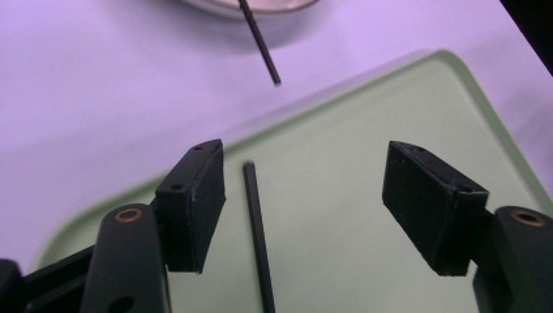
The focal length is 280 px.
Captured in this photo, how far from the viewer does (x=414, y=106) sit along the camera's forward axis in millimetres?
254

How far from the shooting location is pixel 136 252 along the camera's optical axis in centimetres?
5.7

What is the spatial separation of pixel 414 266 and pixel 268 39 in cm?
19.8

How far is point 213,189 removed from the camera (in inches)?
3.45

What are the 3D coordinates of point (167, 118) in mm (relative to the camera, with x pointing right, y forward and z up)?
(-64, 165, 23)

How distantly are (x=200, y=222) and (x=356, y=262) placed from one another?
0.141 metres

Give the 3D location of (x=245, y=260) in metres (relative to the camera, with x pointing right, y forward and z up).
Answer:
(-0.017, 0.156, -0.057)

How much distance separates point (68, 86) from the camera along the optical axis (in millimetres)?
149

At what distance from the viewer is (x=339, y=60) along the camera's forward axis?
237 mm

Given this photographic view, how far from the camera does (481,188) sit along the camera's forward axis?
6.9 cm

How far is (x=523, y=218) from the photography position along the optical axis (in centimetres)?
6.6

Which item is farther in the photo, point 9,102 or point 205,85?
point 205,85

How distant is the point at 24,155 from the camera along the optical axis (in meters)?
0.133

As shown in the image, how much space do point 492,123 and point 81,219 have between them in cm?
35.5

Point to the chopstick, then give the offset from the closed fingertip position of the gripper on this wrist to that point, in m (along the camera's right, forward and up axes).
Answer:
[257, 228], offset (-0.021, 0.050, -0.039)

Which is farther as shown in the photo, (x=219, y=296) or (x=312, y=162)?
(x=312, y=162)

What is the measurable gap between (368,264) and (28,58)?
0.229 metres

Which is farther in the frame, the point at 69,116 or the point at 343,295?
the point at 343,295
